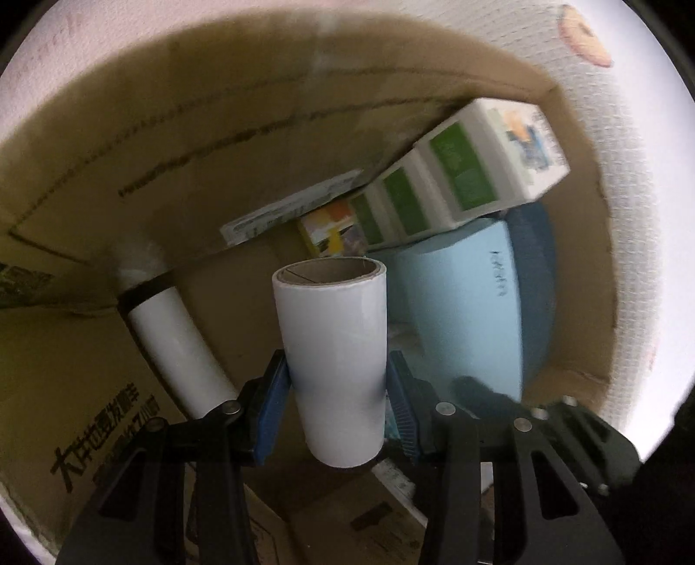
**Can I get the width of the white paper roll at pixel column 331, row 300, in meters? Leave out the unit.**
0.039

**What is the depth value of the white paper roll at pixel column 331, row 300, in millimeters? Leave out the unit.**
86

